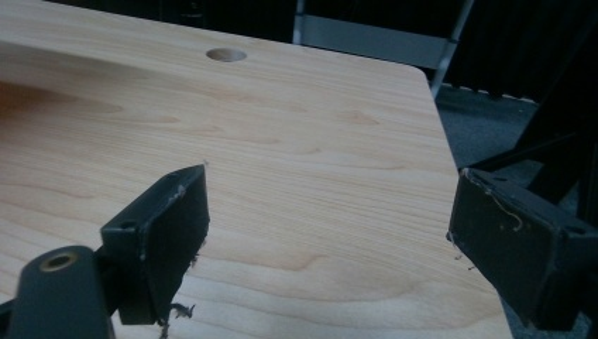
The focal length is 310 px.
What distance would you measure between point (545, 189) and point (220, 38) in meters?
1.30

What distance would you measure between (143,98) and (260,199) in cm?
16.2

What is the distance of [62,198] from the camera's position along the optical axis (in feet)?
0.56

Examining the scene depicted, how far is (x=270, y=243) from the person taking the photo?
0.17 metres

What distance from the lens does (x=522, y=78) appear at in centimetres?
185.4

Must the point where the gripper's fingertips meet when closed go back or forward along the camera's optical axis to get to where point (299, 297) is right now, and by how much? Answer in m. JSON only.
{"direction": "forward", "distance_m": 0.031}

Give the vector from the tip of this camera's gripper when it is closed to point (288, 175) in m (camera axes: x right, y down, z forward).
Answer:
(-0.016, -0.002, 0.098)

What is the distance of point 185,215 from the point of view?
0.08 metres

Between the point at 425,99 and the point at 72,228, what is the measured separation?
0.34 meters

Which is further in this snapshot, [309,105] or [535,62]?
[535,62]

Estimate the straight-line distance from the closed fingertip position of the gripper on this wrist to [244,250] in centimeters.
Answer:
7.0

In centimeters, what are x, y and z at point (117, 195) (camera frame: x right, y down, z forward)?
(-10.6, 1.6, 17.9)

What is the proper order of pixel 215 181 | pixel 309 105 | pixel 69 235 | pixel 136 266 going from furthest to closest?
pixel 309 105, pixel 215 181, pixel 69 235, pixel 136 266

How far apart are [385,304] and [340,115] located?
0.606 ft

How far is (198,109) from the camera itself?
0.27 m

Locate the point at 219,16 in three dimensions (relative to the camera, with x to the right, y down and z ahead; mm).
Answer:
(-416, -803, 1605)

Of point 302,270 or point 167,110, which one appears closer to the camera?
point 302,270

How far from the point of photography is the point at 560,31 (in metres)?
1.69

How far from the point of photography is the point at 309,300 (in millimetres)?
142

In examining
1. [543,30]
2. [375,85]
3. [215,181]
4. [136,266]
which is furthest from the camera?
[543,30]

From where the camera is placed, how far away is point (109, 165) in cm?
19.7

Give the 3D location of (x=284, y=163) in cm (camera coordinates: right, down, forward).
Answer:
(-1.0, -0.4, 22.1)

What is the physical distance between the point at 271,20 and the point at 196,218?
169.6 centimetres

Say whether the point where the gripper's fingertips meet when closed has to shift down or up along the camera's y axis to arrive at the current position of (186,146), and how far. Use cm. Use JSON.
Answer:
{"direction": "up", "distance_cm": 2.3}

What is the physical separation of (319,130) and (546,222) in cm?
20.6

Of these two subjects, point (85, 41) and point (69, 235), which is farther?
point (85, 41)

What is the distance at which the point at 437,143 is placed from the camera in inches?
10.66
